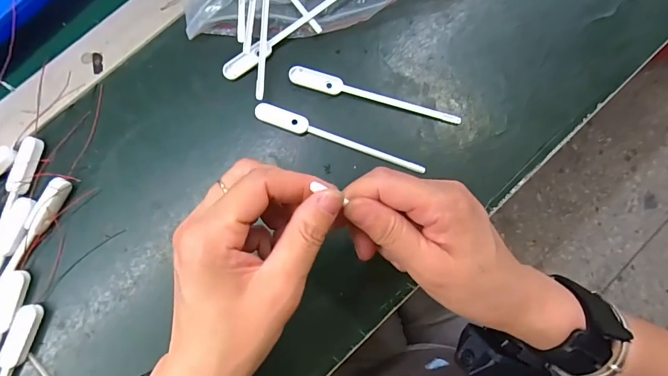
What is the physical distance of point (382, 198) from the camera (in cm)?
21.7

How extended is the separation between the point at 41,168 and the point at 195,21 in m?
0.169

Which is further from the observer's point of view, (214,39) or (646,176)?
(646,176)

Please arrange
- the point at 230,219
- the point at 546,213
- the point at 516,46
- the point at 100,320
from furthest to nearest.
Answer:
the point at 546,213 > the point at 516,46 > the point at 100,320 > the point at 230,219

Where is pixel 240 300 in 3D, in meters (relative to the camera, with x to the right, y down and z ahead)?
(-0.045, 0.054, 0.187)

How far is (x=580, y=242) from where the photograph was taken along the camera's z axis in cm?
102.3

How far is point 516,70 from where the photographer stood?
1.087 ft

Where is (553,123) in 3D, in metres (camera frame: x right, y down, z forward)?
(0.183, -0.054, 0.322)

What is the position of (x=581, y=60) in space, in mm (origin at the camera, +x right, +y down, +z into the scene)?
(214, -111, 333)

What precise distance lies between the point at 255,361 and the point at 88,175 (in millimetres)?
215

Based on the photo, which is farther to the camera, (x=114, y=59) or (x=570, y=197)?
(x=570, y=197)

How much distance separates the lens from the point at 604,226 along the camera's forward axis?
1021mm

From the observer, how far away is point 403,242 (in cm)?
21.7

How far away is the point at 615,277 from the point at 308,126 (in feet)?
3.483

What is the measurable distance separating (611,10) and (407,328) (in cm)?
39.1

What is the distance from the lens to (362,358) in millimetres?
429

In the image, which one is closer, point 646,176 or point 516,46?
point 516,46

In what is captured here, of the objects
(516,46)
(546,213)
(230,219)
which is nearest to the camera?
(230,219)

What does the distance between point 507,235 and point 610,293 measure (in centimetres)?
29.5

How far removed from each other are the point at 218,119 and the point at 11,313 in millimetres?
210

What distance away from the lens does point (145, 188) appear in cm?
31.2

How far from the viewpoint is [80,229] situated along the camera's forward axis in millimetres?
305

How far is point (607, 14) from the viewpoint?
0.335 meters
